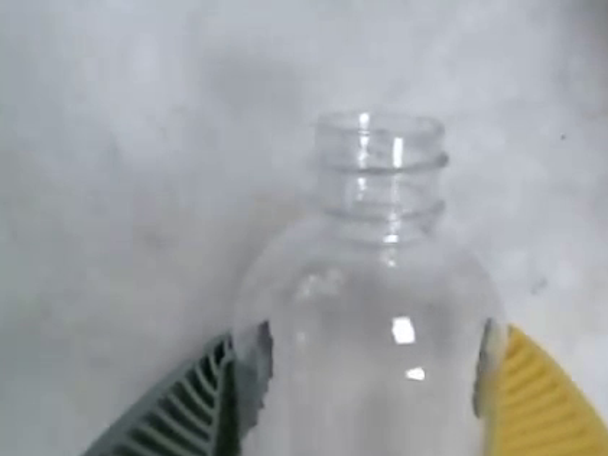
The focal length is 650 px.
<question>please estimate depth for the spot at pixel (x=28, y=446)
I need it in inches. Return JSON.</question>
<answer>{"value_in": 6.1}</answer>
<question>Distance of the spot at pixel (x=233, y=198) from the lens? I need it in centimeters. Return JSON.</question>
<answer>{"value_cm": 13.8}</answer>
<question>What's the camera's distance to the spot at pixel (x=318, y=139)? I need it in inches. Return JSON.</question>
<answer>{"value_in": 5.3}</answer>
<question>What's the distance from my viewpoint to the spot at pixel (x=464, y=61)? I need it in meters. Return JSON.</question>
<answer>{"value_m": 0.127}</answer>
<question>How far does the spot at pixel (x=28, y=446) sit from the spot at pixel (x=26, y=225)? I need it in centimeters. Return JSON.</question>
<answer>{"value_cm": 5.2}</answer>
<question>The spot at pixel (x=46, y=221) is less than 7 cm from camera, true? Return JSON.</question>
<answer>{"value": false}</answer>
